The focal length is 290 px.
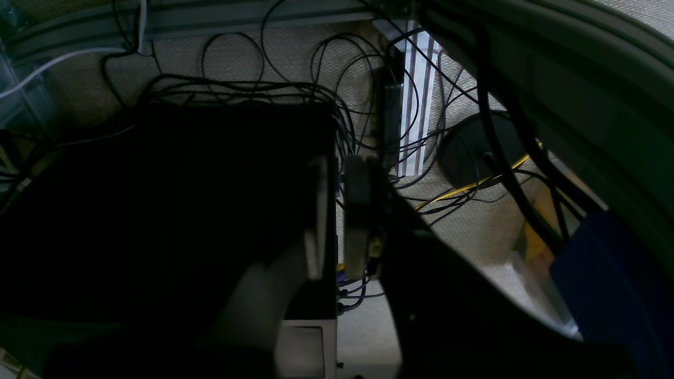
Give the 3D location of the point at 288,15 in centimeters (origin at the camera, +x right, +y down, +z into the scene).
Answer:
(-9.3, -30.4, 48.8)

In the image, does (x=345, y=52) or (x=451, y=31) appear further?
(x=345, y=52)

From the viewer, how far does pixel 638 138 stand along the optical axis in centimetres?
11.6

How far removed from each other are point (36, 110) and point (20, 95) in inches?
1.62

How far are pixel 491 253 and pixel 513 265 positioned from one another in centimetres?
10.2

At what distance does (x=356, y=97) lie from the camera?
62.6 centimetres

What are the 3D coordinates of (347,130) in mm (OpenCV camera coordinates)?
(12, -144, 667)

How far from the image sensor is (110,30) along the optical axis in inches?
19.13

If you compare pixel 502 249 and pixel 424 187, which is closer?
pixel 424 187

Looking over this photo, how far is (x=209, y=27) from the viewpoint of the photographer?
49.2 centimetres

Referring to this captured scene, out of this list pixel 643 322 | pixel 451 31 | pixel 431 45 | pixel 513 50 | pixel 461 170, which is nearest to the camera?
pixel 643 322

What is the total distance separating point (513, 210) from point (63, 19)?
46.59 inches

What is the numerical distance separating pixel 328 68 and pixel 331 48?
0.128 ft

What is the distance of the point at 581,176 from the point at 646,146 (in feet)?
0.12

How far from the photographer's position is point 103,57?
572 millimetres

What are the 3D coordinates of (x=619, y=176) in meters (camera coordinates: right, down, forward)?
(0.124, -0.007, 0.126)

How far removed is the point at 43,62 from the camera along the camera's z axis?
53.7cm

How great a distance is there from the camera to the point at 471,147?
684mm

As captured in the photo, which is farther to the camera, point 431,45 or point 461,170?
point 461,170

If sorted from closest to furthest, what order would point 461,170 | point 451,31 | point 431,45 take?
point 451,31 → point 431,45 → point 461,170

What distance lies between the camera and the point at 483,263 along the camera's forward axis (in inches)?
42.14

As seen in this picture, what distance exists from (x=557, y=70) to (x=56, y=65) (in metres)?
0.85

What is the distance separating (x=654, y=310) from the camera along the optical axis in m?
0.10
